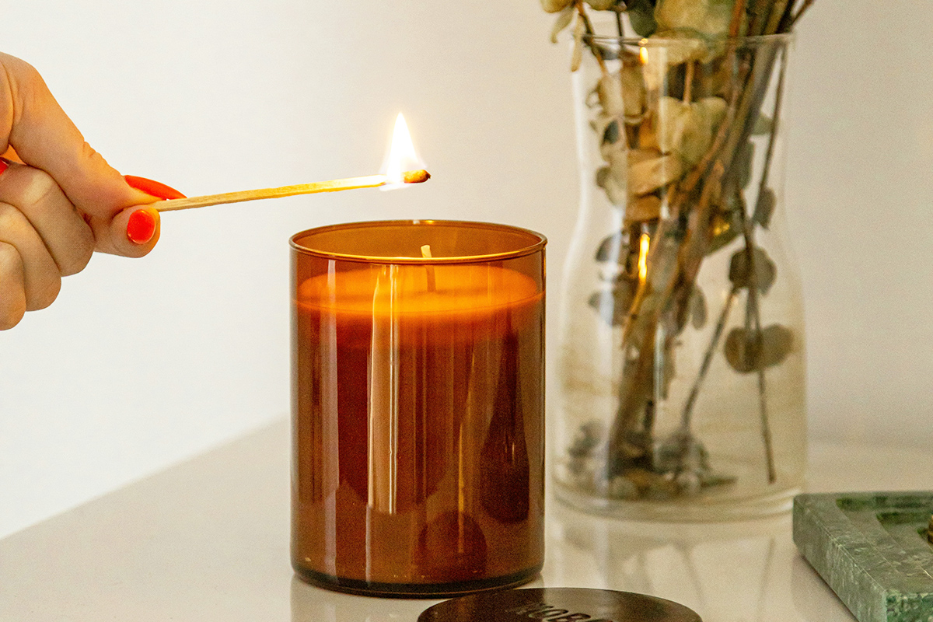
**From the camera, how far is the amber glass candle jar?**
516 mm

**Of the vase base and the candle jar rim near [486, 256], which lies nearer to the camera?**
the candle jar rim

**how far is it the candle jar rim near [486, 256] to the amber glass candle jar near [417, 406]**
50 mm

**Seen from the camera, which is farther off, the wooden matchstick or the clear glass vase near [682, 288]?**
the clear glass vase

